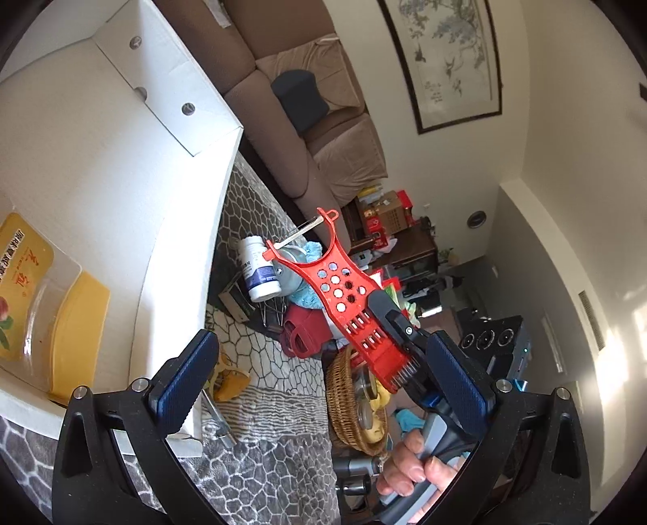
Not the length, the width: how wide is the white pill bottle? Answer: 4.5 cm
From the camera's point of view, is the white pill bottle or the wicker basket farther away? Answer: the wicker basket
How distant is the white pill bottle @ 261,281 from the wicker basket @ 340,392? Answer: 36.1 cm
